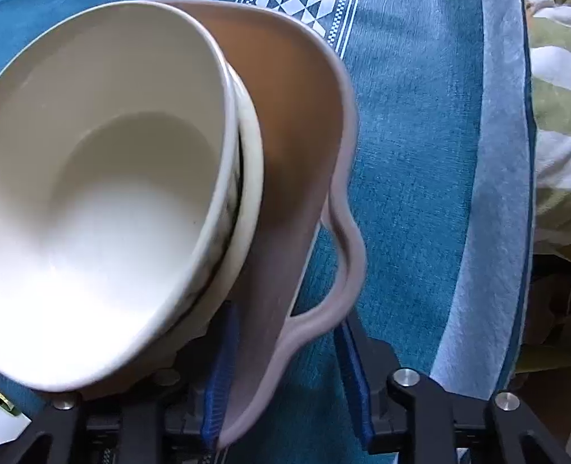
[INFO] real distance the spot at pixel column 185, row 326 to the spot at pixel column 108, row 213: 2.4 in
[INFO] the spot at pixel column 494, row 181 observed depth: 4.6 in
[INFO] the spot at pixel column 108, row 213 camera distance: 4.5 in
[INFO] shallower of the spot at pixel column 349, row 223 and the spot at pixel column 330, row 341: The spot at pixel column 349, row 223
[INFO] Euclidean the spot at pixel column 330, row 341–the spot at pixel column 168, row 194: 3.4 in
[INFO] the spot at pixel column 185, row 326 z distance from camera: 3.1 in
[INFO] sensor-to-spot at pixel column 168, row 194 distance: 4.4 in
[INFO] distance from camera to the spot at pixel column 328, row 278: 5.6 in
